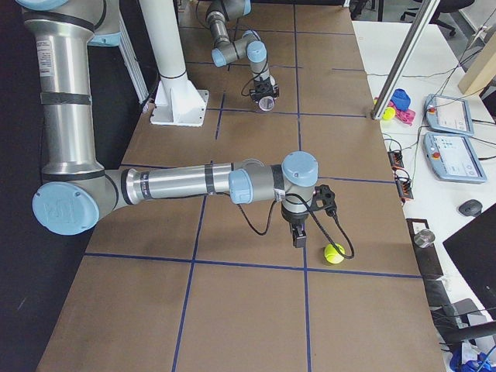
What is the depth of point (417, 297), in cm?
95.3
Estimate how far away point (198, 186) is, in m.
0.730
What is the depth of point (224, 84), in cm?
159.6
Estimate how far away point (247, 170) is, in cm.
62.1
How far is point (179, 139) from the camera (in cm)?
135.3
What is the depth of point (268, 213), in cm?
113.1
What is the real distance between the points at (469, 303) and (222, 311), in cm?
88.7
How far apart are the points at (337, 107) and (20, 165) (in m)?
1.353
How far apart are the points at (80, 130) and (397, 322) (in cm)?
103.5
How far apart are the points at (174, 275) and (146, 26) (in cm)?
96.0
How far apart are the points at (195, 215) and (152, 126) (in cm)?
55.7
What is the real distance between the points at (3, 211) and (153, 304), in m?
0.501
